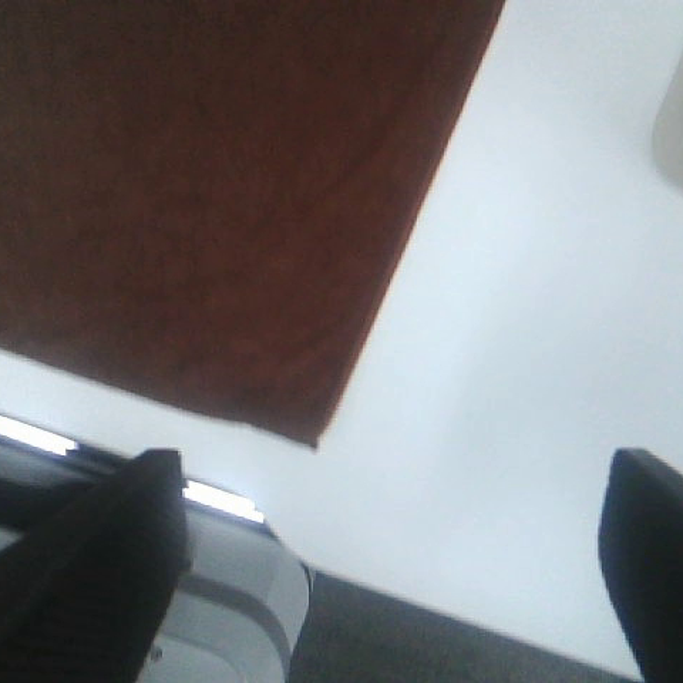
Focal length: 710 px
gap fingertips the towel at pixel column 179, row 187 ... 30.8 cm.
